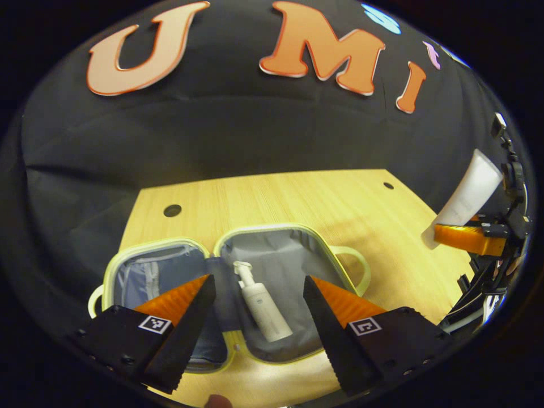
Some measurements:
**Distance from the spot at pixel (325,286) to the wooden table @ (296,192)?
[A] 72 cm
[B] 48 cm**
B

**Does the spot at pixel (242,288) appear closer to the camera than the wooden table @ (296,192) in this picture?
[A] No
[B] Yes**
B

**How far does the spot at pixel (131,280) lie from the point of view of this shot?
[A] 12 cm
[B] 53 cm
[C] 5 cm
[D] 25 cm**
D

